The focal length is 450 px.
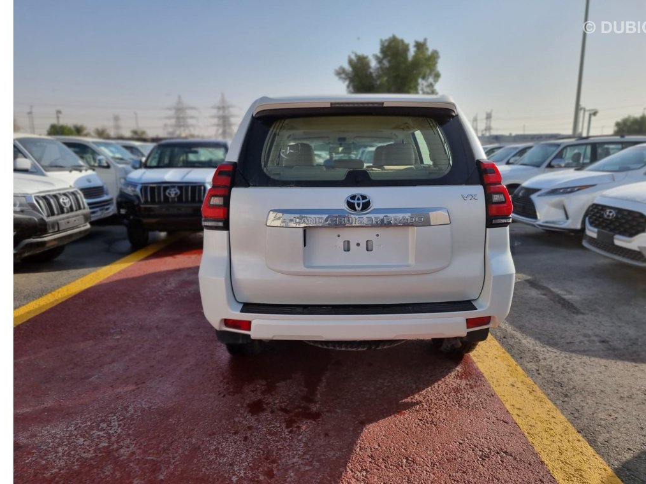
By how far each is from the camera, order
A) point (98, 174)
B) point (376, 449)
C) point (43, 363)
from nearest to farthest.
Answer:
point (376, 449) → point (43, 363) → point (98, 174)

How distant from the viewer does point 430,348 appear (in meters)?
3.34

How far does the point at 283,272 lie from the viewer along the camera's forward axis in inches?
93.1

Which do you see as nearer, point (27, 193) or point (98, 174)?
point (27, 193)

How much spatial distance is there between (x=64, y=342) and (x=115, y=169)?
6651mm

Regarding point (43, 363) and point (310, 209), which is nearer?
point (310, 209)

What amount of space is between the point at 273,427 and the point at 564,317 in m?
2.86

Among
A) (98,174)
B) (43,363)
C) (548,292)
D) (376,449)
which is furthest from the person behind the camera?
(98,174)

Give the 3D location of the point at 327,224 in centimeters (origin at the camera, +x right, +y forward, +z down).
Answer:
(2, 230, -9)

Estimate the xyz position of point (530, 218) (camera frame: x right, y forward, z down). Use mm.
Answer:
(3339, 7167, -374)

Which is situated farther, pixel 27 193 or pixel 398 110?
pixel 27 193

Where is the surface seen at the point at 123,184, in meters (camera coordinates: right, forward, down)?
(-3.05, 7.02, -0.88)

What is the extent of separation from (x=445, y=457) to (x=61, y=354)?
109 inches

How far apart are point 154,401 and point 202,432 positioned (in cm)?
48

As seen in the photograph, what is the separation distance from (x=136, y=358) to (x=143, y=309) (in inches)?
41.5

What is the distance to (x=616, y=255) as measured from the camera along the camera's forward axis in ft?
16.1

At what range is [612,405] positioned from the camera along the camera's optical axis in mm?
2605

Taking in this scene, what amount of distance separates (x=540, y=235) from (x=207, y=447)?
23.7 ft

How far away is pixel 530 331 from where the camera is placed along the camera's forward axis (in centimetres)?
365

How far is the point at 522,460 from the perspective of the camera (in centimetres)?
215

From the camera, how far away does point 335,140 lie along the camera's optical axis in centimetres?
314

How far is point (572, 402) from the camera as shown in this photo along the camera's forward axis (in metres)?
2.64

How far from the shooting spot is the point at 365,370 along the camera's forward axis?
10.0 ft
